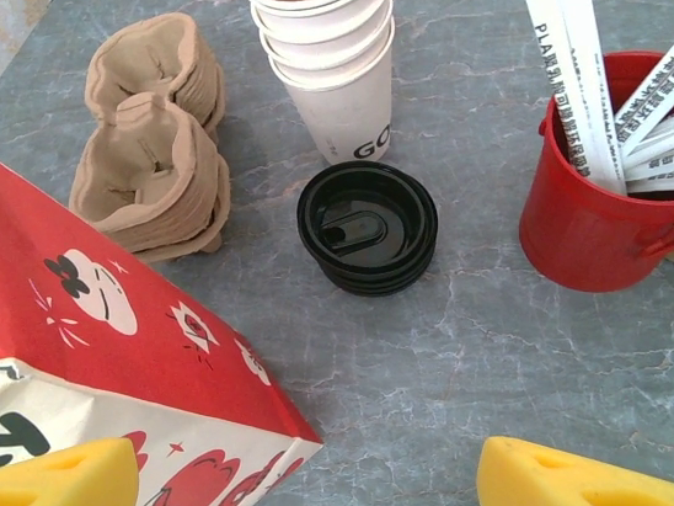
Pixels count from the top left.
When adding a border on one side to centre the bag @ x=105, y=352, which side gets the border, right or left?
left
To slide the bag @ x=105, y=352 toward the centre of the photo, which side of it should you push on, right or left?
left
